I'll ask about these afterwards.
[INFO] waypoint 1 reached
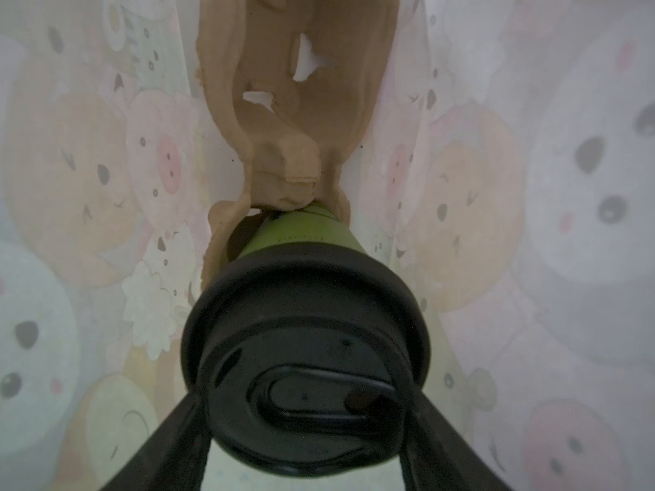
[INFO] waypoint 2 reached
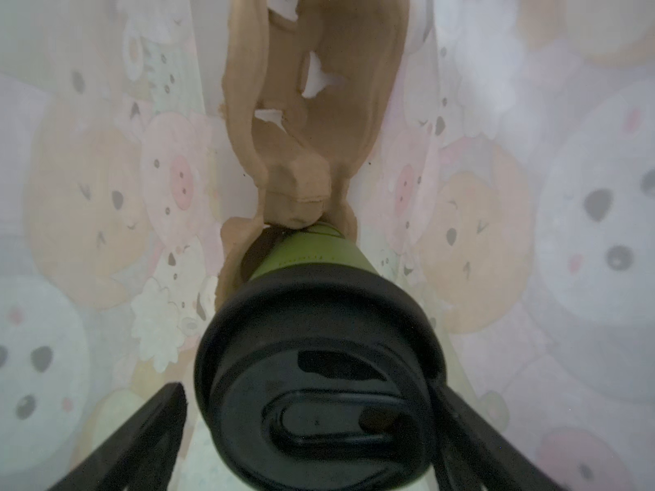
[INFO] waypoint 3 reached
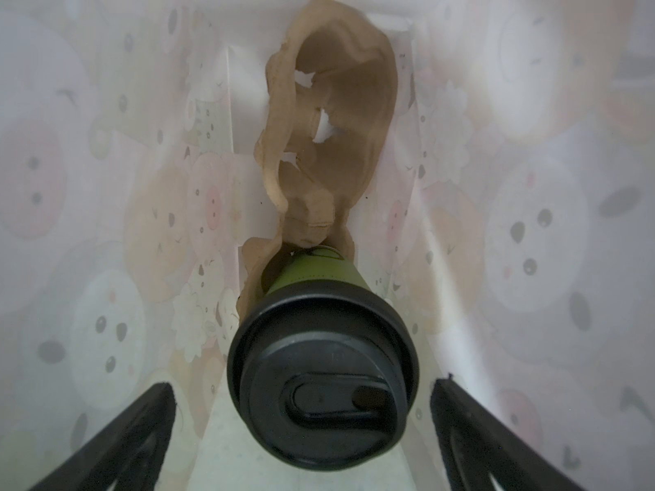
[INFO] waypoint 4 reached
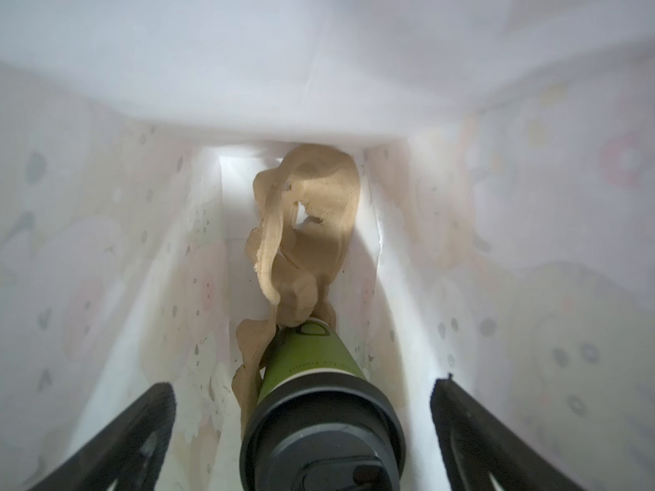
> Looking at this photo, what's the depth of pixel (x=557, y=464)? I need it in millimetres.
Roughly 94 mm.
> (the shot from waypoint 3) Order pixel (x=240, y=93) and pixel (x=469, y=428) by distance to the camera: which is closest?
Pixel (x=469, y=428).
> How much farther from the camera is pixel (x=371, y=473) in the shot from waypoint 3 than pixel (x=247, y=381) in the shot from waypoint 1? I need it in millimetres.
139 mm.
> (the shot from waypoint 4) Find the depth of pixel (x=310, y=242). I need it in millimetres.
Roughly 248 mm.
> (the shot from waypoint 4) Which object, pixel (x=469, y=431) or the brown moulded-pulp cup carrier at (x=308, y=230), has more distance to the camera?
The brown moulded-pulp cup carrier at (x=308, y=230).
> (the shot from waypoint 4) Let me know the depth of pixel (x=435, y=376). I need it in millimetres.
Roughly 151 mm.
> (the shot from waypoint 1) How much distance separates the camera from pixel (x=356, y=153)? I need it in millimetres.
Roughly 187 mm.
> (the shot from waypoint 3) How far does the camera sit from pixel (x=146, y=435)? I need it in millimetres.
Roughly 76 mm.
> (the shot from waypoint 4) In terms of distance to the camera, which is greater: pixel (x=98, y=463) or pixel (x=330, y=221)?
Pixel (x=330, y=221).
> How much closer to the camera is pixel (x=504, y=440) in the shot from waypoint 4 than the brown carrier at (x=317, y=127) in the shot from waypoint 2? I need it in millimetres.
92 mm.
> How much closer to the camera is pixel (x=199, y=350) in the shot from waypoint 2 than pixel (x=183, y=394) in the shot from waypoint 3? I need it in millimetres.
86 mm.
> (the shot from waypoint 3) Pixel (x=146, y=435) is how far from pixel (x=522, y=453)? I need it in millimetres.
Roughly 98 mm.
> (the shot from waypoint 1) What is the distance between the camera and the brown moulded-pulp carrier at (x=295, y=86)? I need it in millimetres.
Roughly 167 mm.
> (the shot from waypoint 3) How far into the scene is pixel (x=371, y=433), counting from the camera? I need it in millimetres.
Roughly 101 mm.
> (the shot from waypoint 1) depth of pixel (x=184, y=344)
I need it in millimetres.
Roughly 78 mm.
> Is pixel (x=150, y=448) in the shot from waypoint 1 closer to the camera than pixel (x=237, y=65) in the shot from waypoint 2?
Yes.
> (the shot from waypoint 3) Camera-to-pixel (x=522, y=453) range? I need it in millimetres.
Roughly 68 mm.
